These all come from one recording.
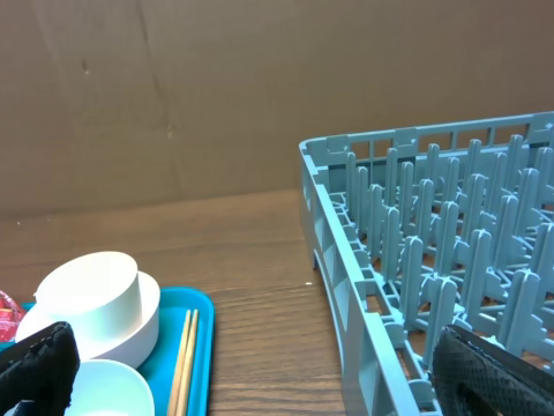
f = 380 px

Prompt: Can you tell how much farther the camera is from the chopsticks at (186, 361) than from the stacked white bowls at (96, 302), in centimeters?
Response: 4.8 cm

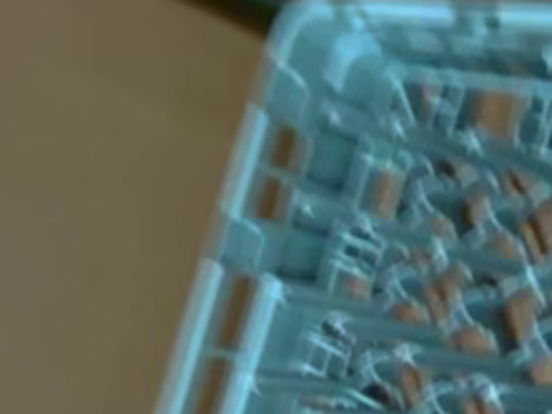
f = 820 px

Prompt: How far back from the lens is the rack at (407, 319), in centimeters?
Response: 47.9 cm

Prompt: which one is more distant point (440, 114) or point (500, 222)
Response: point (440, 114)

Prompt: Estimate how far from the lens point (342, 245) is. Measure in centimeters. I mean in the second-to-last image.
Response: 27.5 cm

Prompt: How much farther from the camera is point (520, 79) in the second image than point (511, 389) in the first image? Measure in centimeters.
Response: 38.2 cm

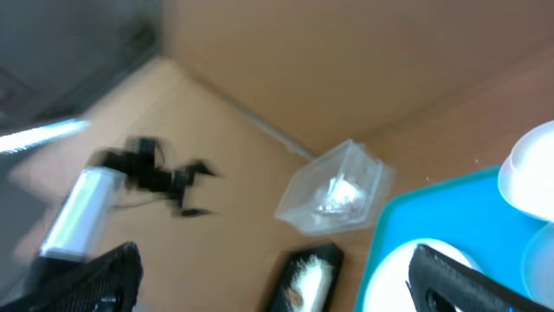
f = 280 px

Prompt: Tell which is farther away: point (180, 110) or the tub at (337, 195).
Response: point (180, 110)

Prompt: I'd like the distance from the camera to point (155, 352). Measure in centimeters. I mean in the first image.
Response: 33.1 cm

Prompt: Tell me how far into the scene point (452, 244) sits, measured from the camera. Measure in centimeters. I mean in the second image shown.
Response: 45.2 cm

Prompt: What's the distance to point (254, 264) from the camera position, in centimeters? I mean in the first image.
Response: 44.7 cm

